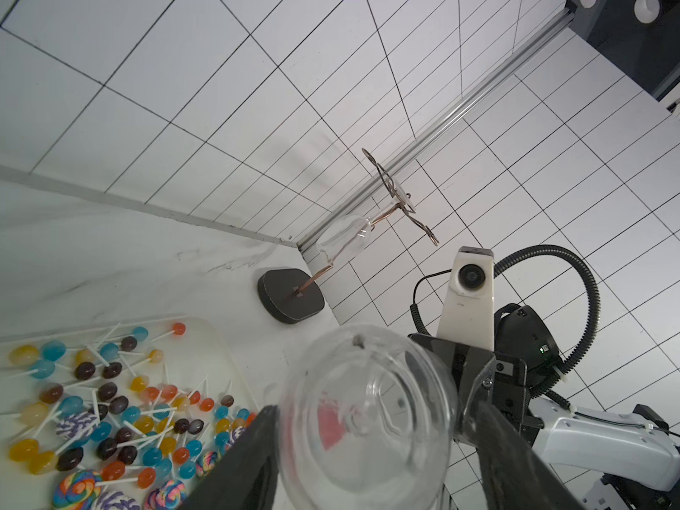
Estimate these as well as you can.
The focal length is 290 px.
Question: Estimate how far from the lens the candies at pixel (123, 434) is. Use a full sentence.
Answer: Relative to the camera, the candies at pixel (123, 434) sits at a depth of 0.282 m.

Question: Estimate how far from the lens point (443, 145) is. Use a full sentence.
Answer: Relative to the camera, point (443, 145) sits at a depth of 0.789 m.

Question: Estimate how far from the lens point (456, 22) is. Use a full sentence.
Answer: Relative to the camera, point (456, 22) sits at a depth of 0.553 m.

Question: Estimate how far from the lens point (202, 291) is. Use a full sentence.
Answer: Relative to the camera, point (202, 291) sits at a depth of 0.477 m.

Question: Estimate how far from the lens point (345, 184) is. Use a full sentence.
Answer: Relative to the camera, point (345, 184) sits at a depth of 0.812 m.

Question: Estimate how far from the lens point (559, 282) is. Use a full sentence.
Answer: Relative to the camera, point (559, 282) sits at a depth of 0.638 m.

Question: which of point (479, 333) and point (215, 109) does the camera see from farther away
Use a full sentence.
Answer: Of point (479, 333) and point (215, 109), the one sitting further away is point (215, 109).

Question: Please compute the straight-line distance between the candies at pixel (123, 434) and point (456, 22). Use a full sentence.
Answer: Between the candies at pixel (123, 434) and point (456, 22), the distance is 0.775 m.

